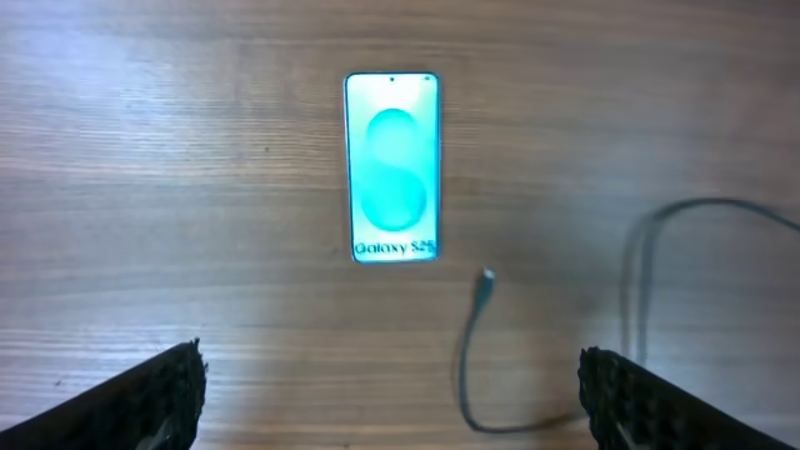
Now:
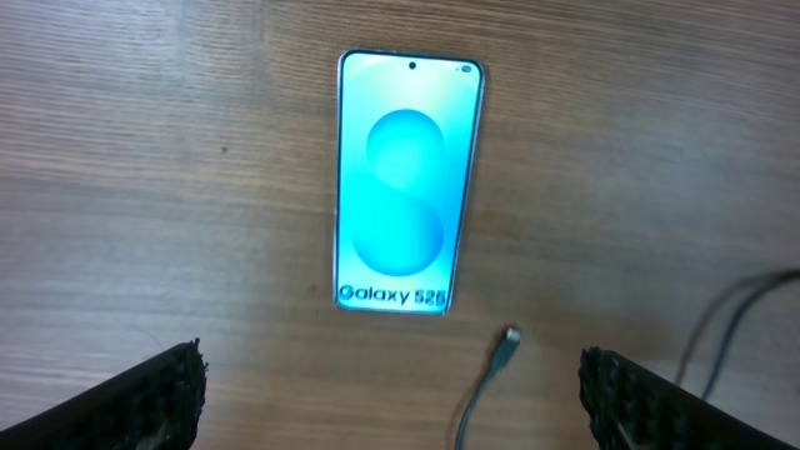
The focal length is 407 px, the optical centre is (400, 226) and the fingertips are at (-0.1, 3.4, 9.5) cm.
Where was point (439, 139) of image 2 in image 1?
[414, 127]
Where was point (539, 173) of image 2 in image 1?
[486, 145]
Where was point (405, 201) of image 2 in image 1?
[397, 174]
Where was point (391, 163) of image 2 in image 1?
[384, 147]
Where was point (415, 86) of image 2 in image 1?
[395, 93]
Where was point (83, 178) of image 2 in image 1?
[164, 179]
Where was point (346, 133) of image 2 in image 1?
[352, 129]
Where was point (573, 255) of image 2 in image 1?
[522, 204]
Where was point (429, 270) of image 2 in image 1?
[419, 225]
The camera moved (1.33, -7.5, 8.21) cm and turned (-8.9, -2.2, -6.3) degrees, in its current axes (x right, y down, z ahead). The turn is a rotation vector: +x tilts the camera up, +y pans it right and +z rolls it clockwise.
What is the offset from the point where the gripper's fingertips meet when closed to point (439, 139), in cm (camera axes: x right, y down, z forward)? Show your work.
Same point in image 1: (414, 127)
Lens distortion: small
Without the rotation = (414, 127) rotated by (8.9, 2.2, 6.3) degrees = (446, 60)
Disparity in y = 60 - 139 = -79 px
Pixels from centre = 60 - 226 = -166 px
Depth = (focal length · move down - pixels from centre · move ahead) / disparity = (407 · (-7.5) - (-166) · 8.21) / (-79) = (-3052.5 - (-1362.86)) / (-79) = -1689.64 / (-79) = 21.4 cm
Right of the camera = (x - centre x) · depth / focal length = (439 - 400) · 21.4 / 407 = 2.1 cm
Down from the camera = (y - centre y) · depth / focal length = (139 - 226) · 21.4 / 407 = -4.6 cm
Offset = (right, down, depth) - fingertips = (2.1, -4.6, 21.4) - (-0.1, 3.4, 9.5) = (2.2, -8.0, 11.9) cm
Would closing now pinch that exact spot? no
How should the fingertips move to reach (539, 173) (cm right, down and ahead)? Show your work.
Same point in image 1: (486, 145)
Lens distortion: small
Without the rotation = (486, 145) rotated by (8.9, 2.2, 6.3) degrees = (519, 87)
Disparity in y = 87 - 173 = -86 px
Pixels from centre = 87 - 226 = -139 px
Depth = (focal length · move down - pixels from centre · move ahead) / disparity = (407 · (-7.5) - (-139) · 8.21) / (-86) = (-3052.5 - (-1141.19)) / (-86) = -1911.31 / (-86) = 22.2 cm
Right of the camera = (x - centre x) · depth / focal length = (539 - 400) · 22.2 / 407 = 7.6 cm
Down from the camera = (y - centre y) · depth / focal length = (173 - 226) · 22.2 / 407 = -2.9 cm
Offset = (right, down, depth) - fingertips = (7.6, -2.9, 22.2) - (-0.1, 3.4, 9.5) = (7.7, -6.3, 12.7) cm
Would closing now pinch that exact spot? no
